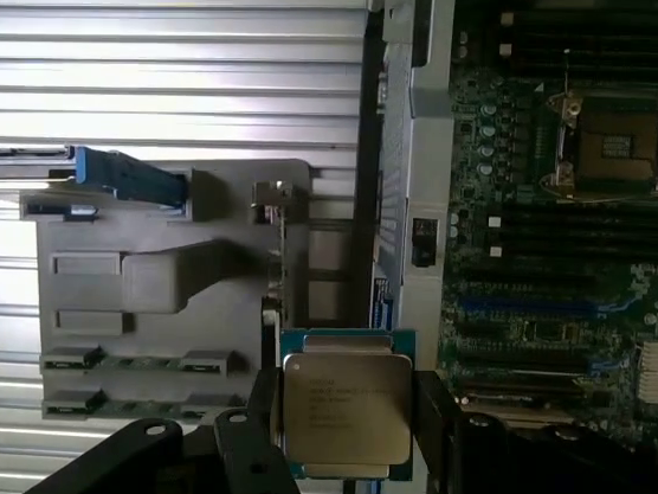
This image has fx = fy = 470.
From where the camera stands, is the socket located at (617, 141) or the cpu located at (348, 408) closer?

cpu

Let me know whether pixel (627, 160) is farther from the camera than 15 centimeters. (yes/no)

Yes.

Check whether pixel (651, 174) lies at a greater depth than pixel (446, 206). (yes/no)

Yes.

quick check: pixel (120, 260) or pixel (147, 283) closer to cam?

pixel (147, 283)

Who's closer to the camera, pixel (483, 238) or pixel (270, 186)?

pixel (270, 186)

